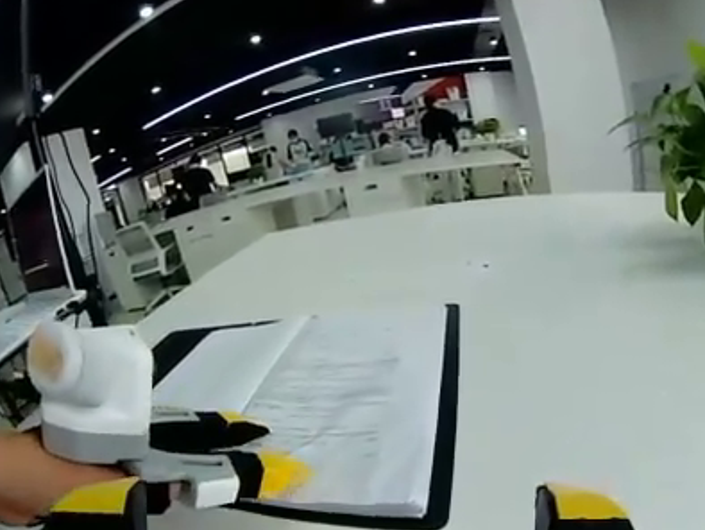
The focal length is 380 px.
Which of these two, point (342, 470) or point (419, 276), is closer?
point (342, 470)

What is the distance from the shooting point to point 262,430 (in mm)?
278

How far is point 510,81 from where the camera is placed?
5.772 metres

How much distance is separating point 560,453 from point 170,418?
0.285 m

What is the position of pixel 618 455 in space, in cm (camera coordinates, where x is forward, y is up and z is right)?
(19.4, -12.5, 19.4)

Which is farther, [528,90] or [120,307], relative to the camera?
[120,307]

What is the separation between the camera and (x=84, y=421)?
14.7cm

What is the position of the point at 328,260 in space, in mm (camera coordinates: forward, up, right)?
(804, 10, -51)

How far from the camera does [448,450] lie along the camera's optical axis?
0.818 ft

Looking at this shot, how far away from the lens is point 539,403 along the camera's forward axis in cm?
27.1

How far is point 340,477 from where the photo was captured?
0.757 feet

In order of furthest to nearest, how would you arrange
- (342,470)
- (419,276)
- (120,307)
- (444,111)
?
(444,111) > (120,307) > (419,276) > (342,470)

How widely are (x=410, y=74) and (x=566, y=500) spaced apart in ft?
22.281

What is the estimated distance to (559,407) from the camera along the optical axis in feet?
0.854

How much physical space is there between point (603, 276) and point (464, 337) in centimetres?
25.7

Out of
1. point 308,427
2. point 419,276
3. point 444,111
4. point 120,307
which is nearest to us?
point 308,427

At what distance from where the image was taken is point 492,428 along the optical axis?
0.260 m

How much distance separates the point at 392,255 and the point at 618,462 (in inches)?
22.85

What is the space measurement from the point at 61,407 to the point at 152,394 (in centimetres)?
30.9

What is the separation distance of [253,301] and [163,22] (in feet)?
12.389

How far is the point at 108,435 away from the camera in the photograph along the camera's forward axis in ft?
0.498

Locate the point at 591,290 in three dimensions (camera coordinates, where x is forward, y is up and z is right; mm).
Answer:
(428, -22, 315)

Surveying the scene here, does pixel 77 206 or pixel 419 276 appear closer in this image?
pixel 419 276
